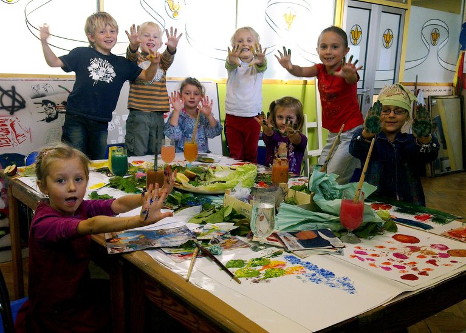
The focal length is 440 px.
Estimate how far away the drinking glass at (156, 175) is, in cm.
198.8
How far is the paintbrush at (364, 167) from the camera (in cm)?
154.6
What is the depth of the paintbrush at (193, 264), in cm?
127.1
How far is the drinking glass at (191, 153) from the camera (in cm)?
269.3
